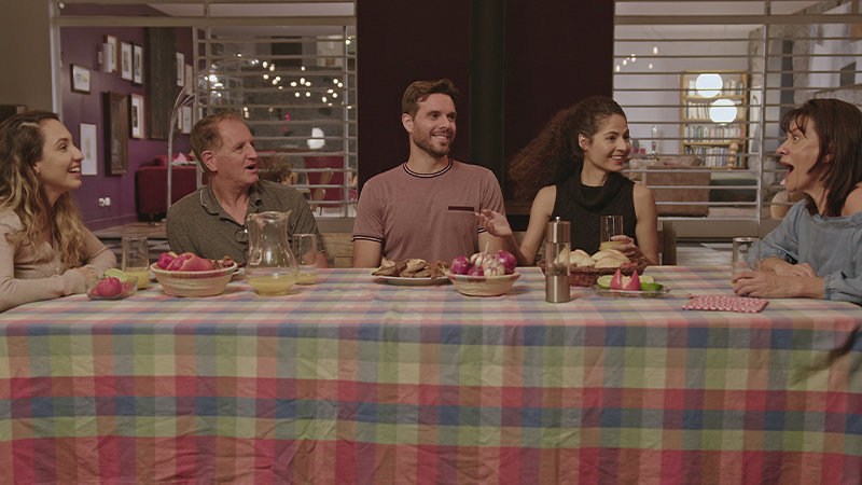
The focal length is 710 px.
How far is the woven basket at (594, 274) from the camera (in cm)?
194.9
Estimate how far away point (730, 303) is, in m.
1.651
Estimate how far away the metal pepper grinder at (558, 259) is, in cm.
173.7
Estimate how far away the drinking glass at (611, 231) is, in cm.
216.6
